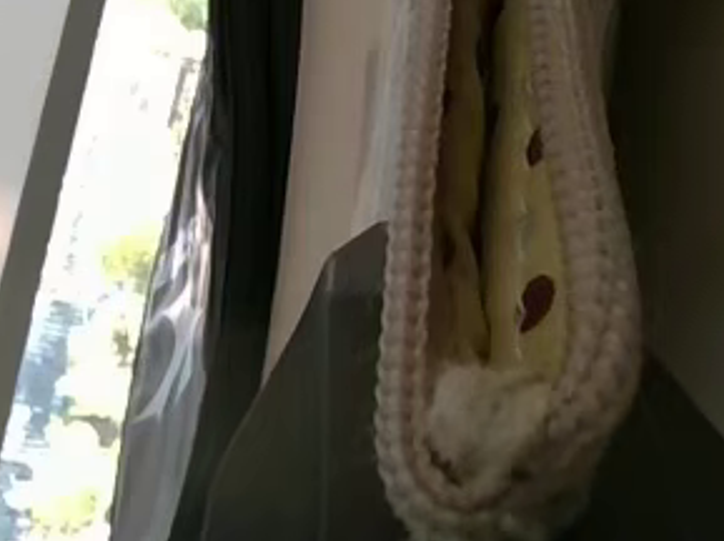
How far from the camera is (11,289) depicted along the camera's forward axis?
843 millimetres

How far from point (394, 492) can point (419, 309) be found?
0.012m

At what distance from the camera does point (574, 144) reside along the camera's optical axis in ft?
0.211

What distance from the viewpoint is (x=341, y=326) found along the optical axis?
71 mm

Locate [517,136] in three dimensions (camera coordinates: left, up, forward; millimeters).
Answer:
(-11, 10, 70)

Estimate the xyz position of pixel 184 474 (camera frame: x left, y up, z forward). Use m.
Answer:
(0.068, -0.078, 0.389)

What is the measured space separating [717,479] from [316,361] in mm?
27

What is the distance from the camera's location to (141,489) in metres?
0.445

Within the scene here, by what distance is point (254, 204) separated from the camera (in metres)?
0.407

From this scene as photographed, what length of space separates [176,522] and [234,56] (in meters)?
0.198

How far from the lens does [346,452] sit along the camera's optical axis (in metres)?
0.064

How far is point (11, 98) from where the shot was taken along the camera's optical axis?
845 millimetres

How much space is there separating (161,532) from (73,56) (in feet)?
1.919

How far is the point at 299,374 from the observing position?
69mm

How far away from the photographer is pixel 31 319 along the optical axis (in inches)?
33.55

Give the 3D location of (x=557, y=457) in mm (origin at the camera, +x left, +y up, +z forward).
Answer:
(-12, -11, 60)
